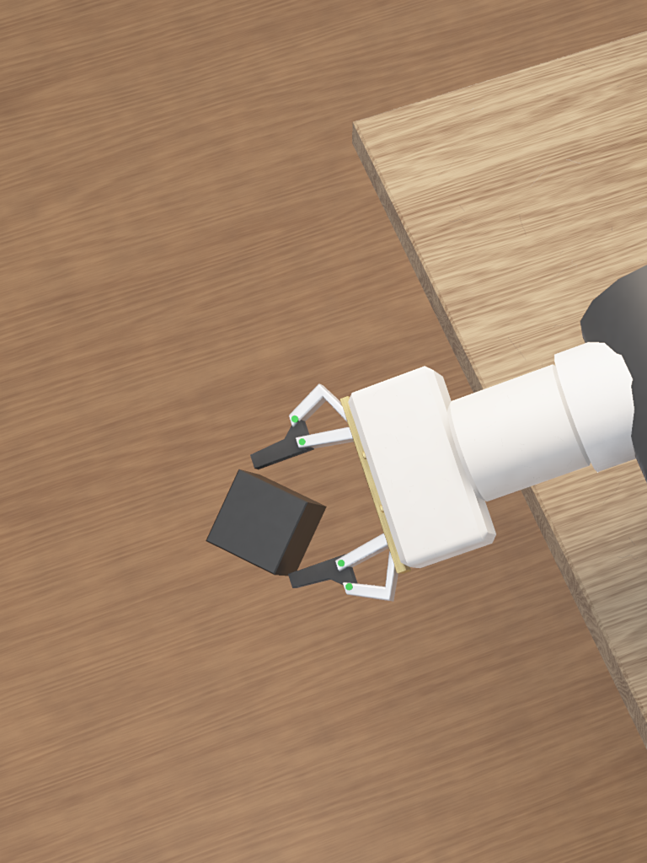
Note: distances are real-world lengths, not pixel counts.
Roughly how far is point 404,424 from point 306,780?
99.3 cm

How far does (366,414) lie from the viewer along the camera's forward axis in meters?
1.111

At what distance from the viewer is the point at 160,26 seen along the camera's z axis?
2512mm

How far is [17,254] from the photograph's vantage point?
7.671 ft

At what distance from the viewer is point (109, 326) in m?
2.288

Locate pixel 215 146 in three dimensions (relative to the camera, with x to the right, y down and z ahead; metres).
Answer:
(-0.142, -0.373, 2.418)

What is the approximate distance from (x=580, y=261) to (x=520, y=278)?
0.154 ft

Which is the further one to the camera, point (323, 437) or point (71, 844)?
point (71, 844)

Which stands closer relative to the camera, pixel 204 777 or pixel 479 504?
pixel 479 504

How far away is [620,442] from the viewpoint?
106.9cm

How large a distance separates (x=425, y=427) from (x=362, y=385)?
1.150m

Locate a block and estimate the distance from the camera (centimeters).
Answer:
[265,523], 111.6 centimeters

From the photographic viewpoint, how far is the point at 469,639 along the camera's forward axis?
82.49 inches

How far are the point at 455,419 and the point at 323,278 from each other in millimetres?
1248

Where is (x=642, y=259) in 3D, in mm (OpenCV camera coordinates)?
(230, -124, 1334)

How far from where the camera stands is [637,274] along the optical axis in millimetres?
1068

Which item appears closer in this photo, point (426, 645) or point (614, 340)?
point (614, 340)

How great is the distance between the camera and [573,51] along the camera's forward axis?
249.4 centimetres
